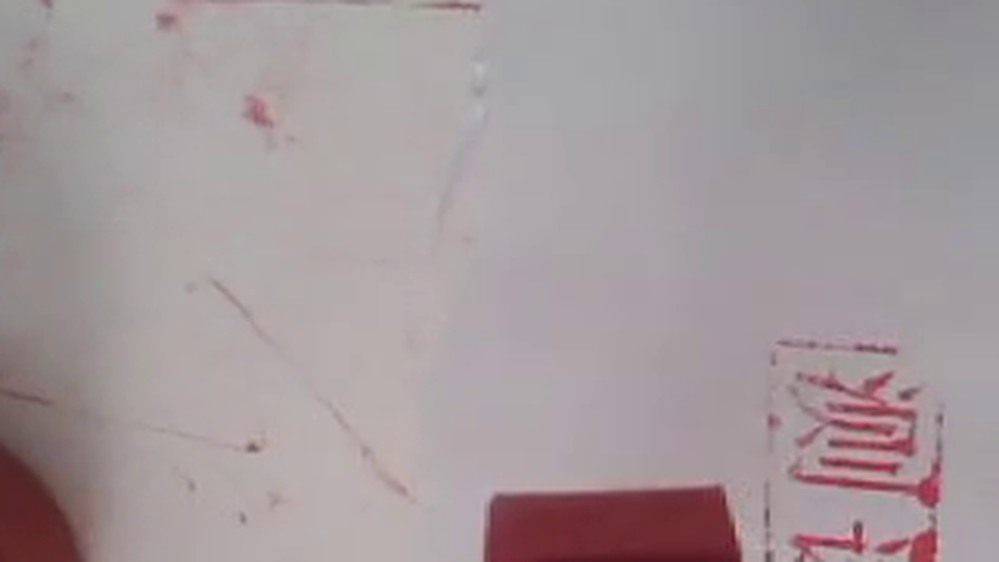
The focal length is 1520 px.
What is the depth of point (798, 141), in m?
0.159
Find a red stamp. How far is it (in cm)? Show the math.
Location: (854, 423)
Opposite edges: (767, 496), (937, 504)
Size in the image = √((937 − 767)² + (504 − 496)²) = 170 px
Actual size ≈ 1.9 cm
Depth = focal length × actual size ÷ size in the image = 1520 × 1.9 ÷ 170 = 17.0 cm
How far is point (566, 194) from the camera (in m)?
0.167
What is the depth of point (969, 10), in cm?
15.1
